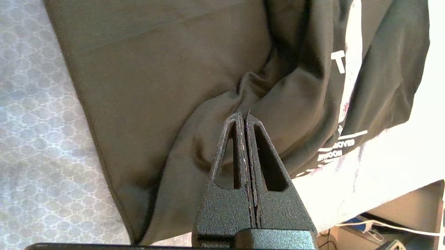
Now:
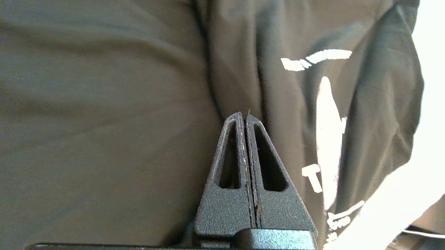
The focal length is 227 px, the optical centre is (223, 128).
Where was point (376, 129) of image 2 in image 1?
[385, 73]
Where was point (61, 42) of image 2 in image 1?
out of view
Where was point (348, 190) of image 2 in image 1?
[356, 117]
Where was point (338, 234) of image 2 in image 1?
[343, 152]
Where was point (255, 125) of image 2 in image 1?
on the gripper
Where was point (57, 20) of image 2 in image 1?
out of view
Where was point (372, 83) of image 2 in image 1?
[386, 31]
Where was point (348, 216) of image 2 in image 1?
[353, 138]
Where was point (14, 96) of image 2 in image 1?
out of view
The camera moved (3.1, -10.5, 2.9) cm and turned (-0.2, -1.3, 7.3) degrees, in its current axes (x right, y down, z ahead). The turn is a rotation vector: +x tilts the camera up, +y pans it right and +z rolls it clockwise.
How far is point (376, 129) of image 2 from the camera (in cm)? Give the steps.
In image 1: (385, 73)
Lens distortion: small
With the camera's turn undone = (385, 73) rotated by (0.2, 1.3, -7.3) degrees = (384, 50)
Parallax in y = 50 − 129 = -79 px
Pixels from centre = 50 − 128 = -78 px
Depth = (focal length × move down − pixels from centre × move ahead) / parallax = (227 × (-10.5) − (-78) × 2.9) / (-79) = (-2383.5 − (-226.2)) / (-79) = -2157.3 / (-79) = 27.3 cm
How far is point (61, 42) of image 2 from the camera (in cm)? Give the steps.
In image 1: out of view, so can't triangulate
Depth ≈ 11.1 cm
